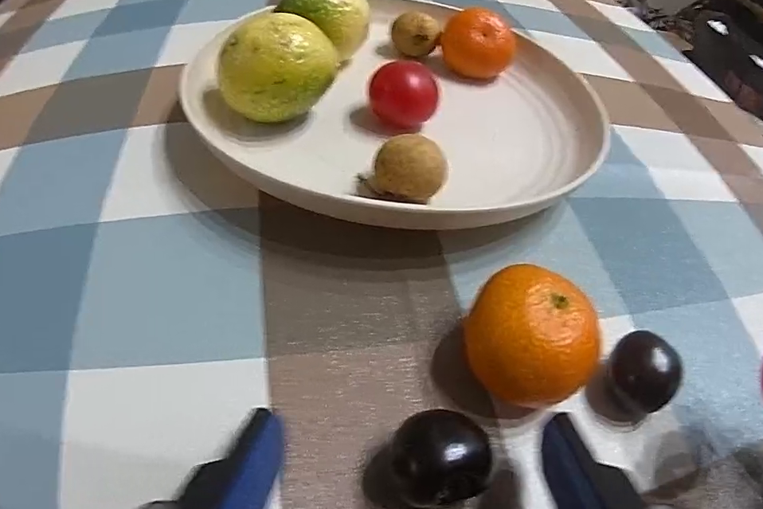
Which side of the photo, top or bottom, should a crop start from so that the small brown fruit at (408, 162) disappears before the glossy dark plum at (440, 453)?
top

Cutting a taut straight cable from the camera to each object, which object, the glossy dark plum or the small brown fruit at (408, 162), gets the shorter cable?
the glossy dark plum

Under the convention that brightness falls off with distance from the lens in a depth image, which object shows up more dimly, the glossy dark plum or the small brown fruit at (408, 162)?
the small brown fruit

Suppose the round cream ceramic plate at (524, 137) and a cup placed at the exact middle of the image trade positions. Which way does the round cream ceramic plate at (524, 137) travel, left or right?
left

